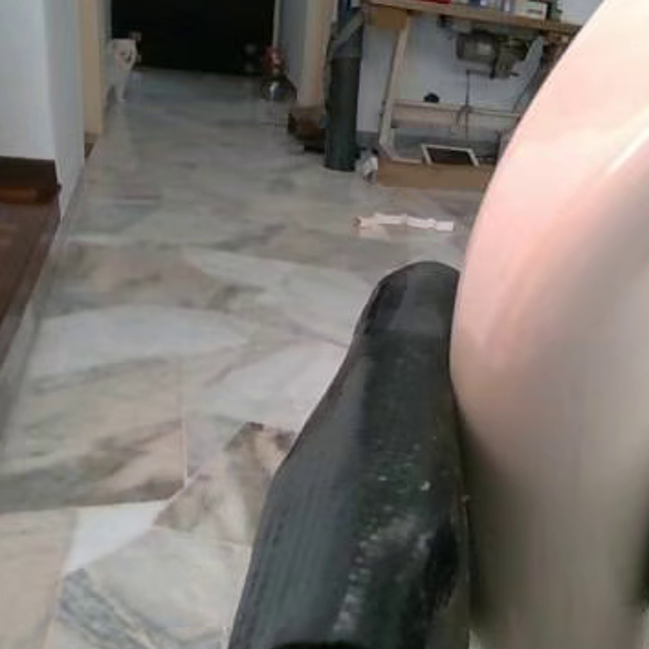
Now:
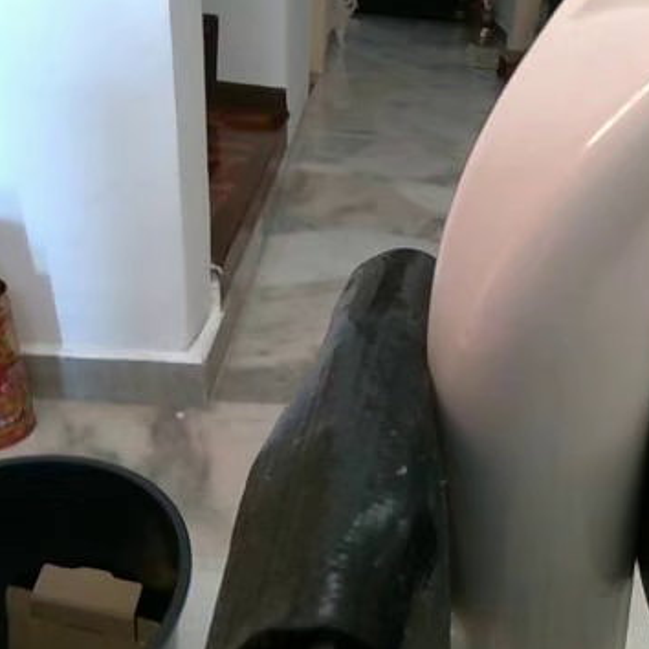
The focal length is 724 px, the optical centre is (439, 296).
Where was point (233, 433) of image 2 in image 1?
[3, 550]
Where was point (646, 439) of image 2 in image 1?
on the gripper
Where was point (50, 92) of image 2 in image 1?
out of view
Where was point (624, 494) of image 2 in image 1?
on the gripper
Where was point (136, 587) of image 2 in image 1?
out of view
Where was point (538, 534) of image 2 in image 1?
moved
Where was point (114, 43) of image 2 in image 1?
out of view
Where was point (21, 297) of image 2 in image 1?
out of view
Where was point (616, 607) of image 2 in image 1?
on the gripper
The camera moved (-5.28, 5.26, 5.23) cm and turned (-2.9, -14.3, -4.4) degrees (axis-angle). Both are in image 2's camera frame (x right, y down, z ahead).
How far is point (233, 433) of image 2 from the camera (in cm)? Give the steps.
Same point in image 1: (3, 550)
Lens distortion: small
With the camera's turn undone = (3, 550) rotated by (2.9, 14.3, 4.4) degrees = (211, 461)
Parallax in y = 461 - 433 = 28 px
Pixels from centre = 461 - 296 = 165 px
Depth = (focal length * move down - pixels from centre * move ahead) / parallax = (724 * 5.26 - 165 * 5.23) / 28 = (3808.24 - 862.95) / 28 = 2945.29 / 28 = 105.2 cm
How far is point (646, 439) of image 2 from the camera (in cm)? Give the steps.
Same point in image 1: it moves with the camera, so can't triangulate
Estimated depth ≈ 6.8 cm
